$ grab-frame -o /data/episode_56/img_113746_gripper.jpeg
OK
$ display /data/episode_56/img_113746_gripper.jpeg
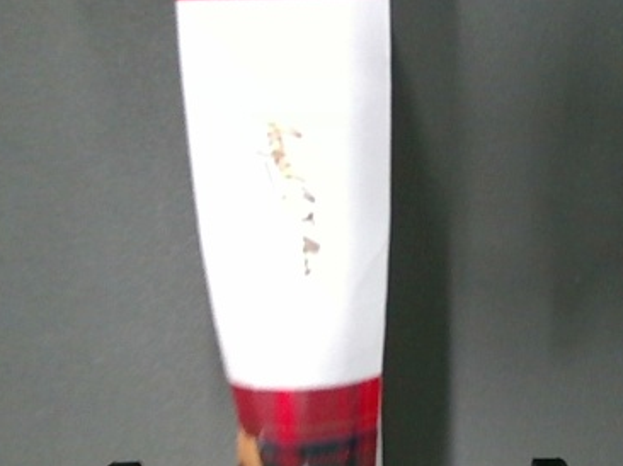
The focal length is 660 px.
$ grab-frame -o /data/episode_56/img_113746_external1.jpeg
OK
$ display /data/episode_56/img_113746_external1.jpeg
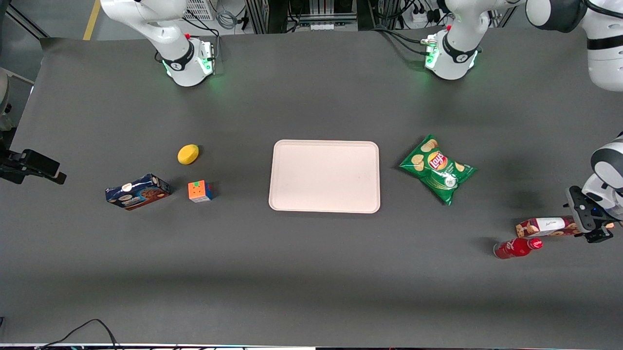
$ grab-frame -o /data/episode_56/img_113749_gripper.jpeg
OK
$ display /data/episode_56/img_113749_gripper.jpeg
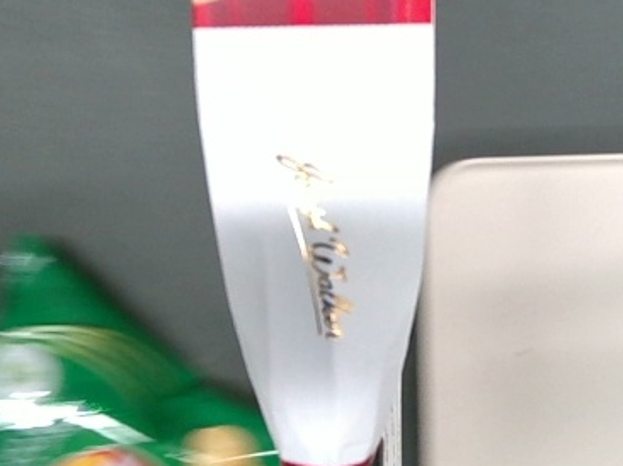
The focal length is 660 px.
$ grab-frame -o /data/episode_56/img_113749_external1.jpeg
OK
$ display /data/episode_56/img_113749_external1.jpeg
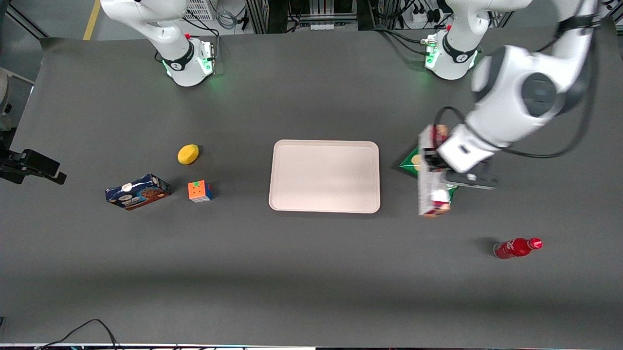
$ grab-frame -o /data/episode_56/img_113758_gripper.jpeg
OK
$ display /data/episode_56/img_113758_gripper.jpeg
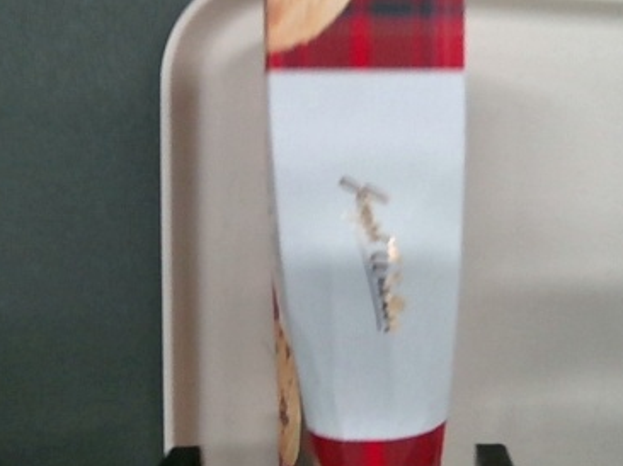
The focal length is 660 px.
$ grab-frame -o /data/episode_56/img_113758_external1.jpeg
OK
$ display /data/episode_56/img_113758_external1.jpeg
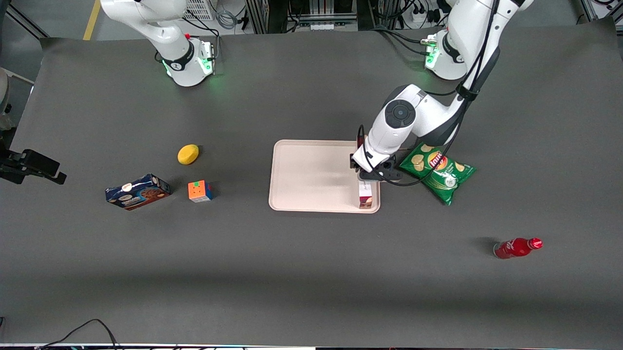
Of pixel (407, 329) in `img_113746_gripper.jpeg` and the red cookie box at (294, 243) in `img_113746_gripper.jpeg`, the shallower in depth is the red cookie box at (294, 243) in `img_113746_gripper.jpeg`.
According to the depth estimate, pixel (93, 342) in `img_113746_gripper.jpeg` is 24 centimeters from the camera.
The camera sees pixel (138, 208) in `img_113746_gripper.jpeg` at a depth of 23 centimeters.
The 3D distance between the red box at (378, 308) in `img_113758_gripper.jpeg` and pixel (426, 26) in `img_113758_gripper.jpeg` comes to 5 centimeters.
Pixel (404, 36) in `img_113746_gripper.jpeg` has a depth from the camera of 21 centimeters.
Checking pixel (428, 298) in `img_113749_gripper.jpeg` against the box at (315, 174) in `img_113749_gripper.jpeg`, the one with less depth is the box at (315, 174) in `img_113749_gripper.jpeg`.
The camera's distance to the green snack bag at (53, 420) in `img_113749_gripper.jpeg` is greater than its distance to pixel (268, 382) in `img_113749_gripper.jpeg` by 18 centimeters.
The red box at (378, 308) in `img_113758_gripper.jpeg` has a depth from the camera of 12 centimeters.
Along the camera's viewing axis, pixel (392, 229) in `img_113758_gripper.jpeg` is 12 centimeters out.
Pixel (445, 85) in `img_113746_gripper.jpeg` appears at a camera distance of 21 centimeters.
